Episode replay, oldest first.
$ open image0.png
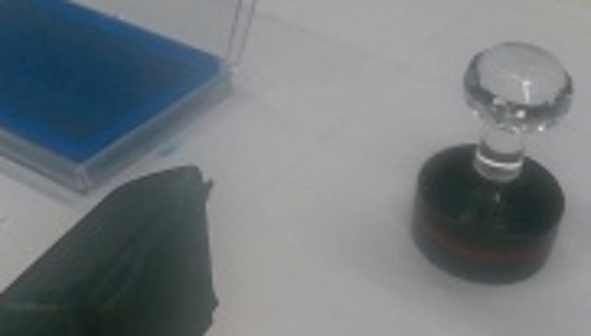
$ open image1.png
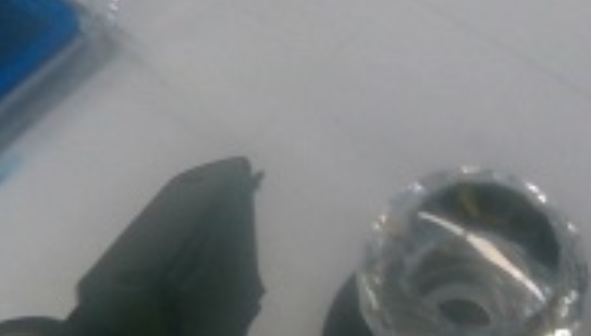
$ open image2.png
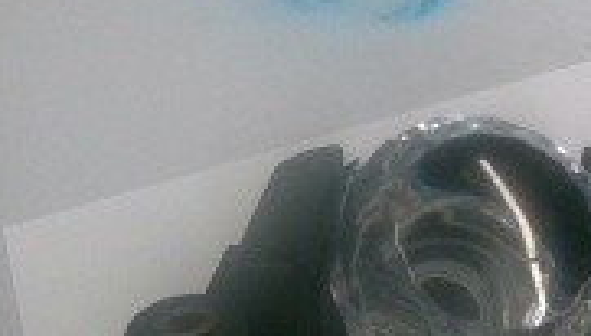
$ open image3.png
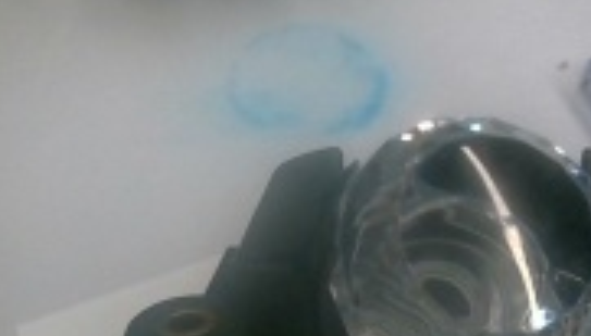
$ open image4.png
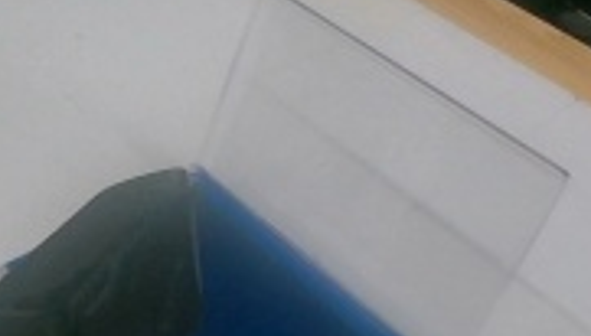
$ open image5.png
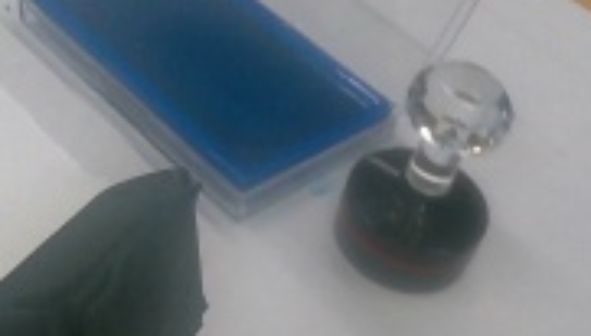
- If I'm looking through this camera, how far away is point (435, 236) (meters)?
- Around 0.233 m.
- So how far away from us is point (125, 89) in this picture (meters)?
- It's about 0.276 m away.
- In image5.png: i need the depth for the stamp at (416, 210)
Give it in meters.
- Estimated at 0.235 m.
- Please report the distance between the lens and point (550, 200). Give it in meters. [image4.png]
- About 0.216 m.
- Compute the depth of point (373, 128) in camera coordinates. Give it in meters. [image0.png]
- Roughly 0.309 m from the viewpoint.
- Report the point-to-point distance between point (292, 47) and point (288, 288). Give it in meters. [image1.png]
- roughly 0.076 m
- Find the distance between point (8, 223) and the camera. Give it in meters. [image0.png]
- About 0.259 m.
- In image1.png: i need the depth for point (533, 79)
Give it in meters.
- Point (533, 79) sits about 0.201 m away.
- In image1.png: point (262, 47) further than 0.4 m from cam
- no
